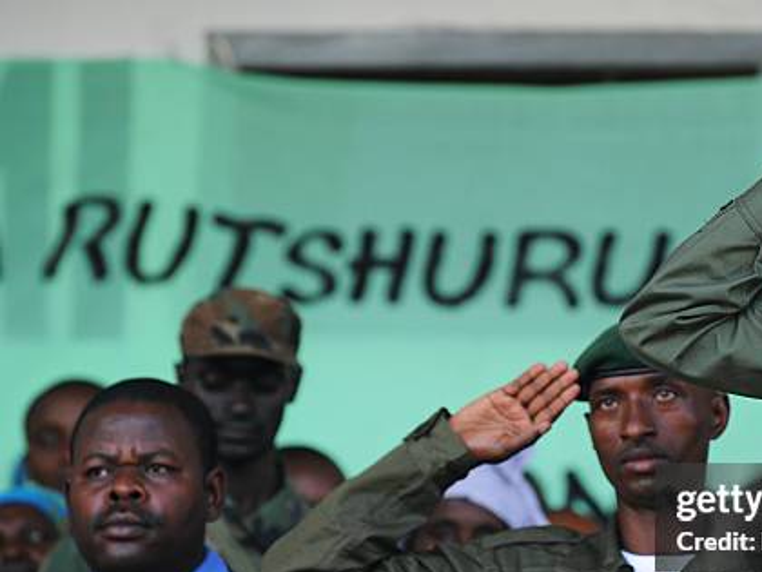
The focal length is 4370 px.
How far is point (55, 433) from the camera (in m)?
11.383
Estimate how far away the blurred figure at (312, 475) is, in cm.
1089.1
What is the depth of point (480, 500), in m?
10.141
